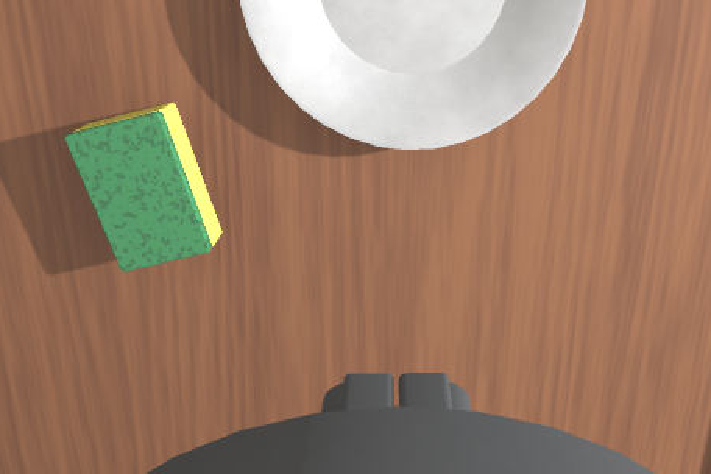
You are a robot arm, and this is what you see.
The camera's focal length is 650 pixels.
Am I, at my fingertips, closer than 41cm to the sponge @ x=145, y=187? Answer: yes
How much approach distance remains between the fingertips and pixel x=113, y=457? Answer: approx. 10.3in
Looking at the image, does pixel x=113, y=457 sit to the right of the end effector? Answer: no
